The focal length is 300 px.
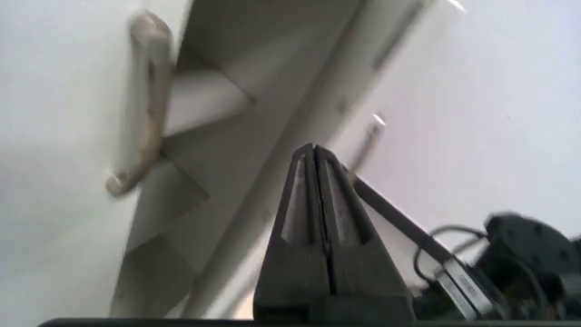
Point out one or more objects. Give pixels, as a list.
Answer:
- handle [157,100]

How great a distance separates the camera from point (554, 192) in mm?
840

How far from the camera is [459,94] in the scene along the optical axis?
2.867 ft

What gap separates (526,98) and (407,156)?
35.4 centimetres

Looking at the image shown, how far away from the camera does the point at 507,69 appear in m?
0.793

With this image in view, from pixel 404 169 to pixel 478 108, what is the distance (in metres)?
0.286

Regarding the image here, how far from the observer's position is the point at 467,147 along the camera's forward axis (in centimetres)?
91.5

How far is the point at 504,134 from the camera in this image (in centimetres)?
86.5

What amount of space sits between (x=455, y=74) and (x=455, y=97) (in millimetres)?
72

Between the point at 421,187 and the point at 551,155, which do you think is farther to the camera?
the point at 421,187

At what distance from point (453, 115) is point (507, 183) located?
0.854ft

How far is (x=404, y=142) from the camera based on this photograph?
3.191 ft

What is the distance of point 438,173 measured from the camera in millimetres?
972

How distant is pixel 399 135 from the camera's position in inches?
38.07

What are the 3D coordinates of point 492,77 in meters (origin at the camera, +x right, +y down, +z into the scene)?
(0.571, -0.248, 0.820)

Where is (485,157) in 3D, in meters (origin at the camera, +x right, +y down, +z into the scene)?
(0.599, -0.027, 0.894)

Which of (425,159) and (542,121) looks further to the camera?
(425,159)

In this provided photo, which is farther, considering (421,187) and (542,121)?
(421,187)
